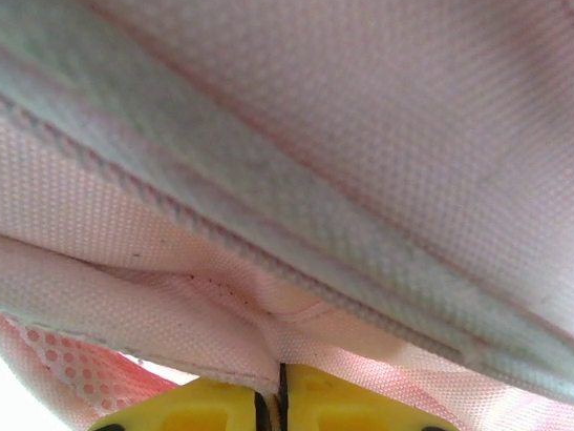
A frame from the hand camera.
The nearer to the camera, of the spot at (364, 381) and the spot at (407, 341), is the spot at (407, 341).
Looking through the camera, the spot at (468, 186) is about 6.2 centimeters away.
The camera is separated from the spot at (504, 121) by 6.2 centimeters.
